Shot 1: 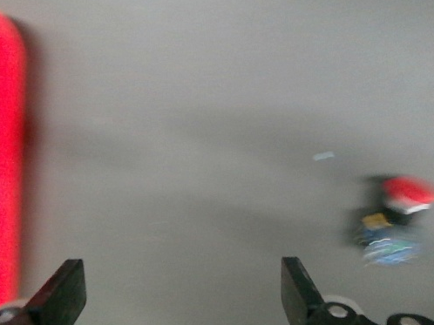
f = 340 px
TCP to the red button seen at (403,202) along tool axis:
13.9 cm.
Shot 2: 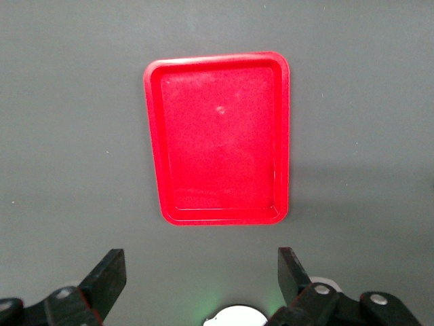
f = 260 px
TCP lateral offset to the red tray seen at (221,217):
Right by 1.4 cm.
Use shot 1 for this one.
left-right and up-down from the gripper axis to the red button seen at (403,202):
Right by 18.8 cm, up by 0.5 cm.
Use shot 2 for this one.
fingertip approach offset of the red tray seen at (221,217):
38.7 cm.
